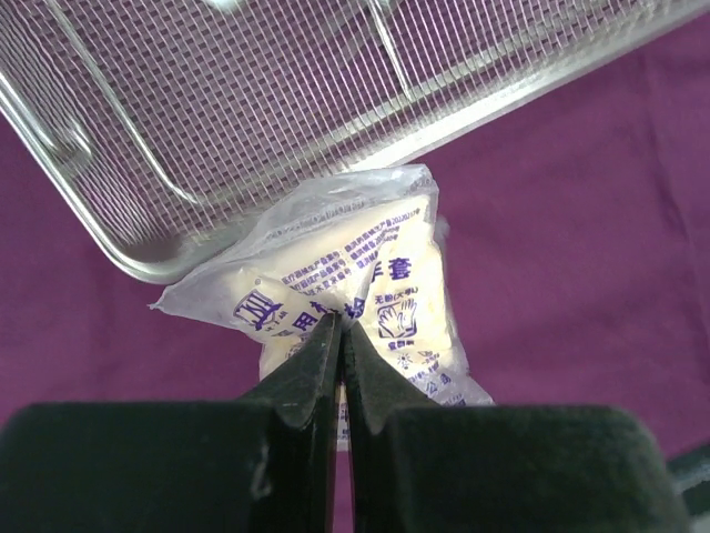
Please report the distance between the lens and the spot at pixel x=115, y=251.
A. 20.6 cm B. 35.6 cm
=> A
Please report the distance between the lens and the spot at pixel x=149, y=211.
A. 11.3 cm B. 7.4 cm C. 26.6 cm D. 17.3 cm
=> C
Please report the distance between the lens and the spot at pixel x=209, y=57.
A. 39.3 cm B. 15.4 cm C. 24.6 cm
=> C
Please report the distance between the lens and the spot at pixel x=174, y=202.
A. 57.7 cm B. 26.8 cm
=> B
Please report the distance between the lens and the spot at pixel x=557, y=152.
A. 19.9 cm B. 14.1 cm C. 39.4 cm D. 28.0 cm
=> D
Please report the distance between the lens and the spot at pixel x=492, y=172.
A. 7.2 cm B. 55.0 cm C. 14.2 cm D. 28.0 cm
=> D
